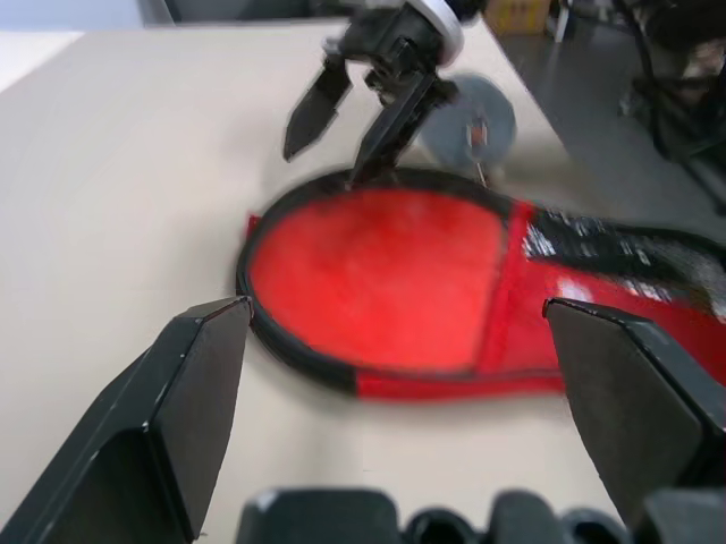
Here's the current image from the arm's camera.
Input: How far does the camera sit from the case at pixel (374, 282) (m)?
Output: ~0.254 m
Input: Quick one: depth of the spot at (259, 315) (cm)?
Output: ~23.1 cm
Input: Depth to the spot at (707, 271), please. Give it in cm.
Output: ~23.5 cm
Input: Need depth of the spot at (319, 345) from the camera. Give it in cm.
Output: ~21.8 cm
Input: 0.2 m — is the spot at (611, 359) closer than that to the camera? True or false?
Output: true
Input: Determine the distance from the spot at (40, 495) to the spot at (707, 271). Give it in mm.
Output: ~292 mm
